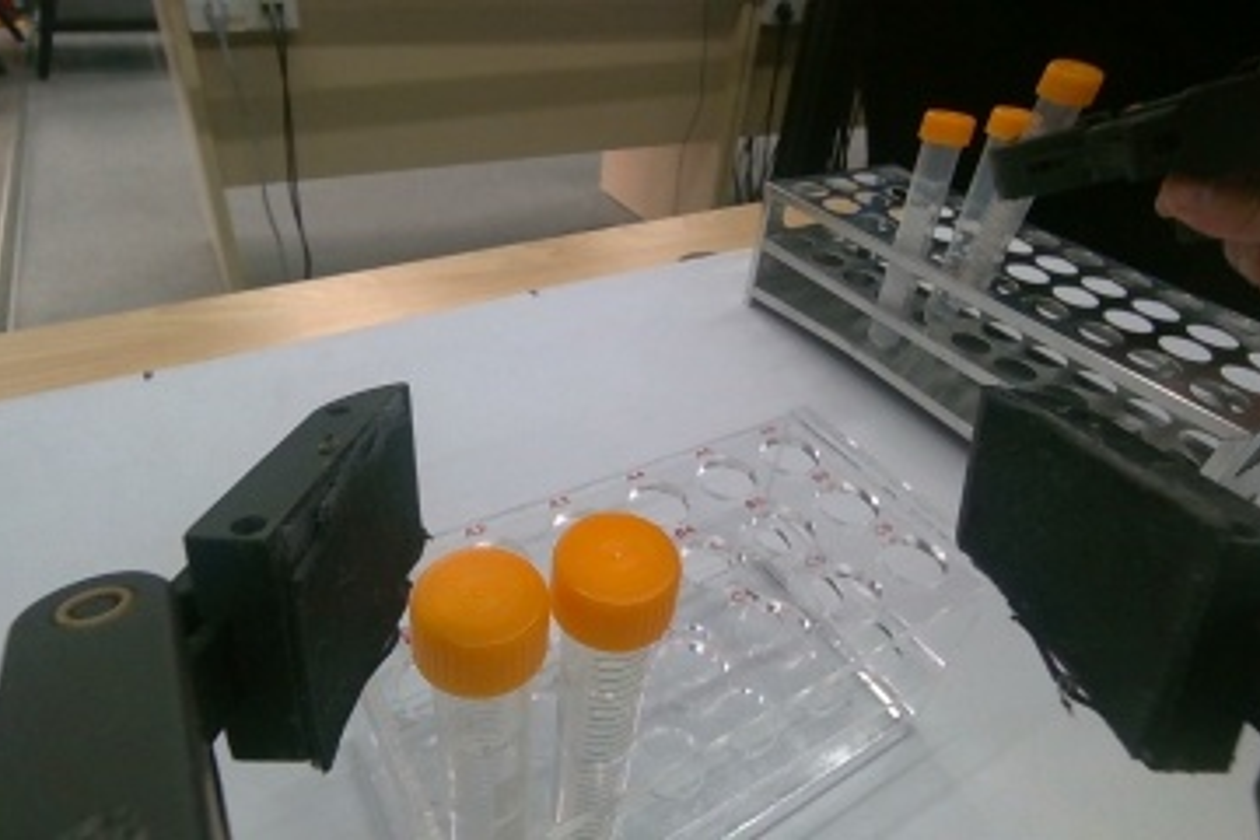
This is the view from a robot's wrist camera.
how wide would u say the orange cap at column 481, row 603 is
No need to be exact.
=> 2 cm.
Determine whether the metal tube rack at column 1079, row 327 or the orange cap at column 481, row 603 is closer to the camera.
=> The orange cap.
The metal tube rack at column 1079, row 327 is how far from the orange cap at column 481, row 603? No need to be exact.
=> 29 cm.
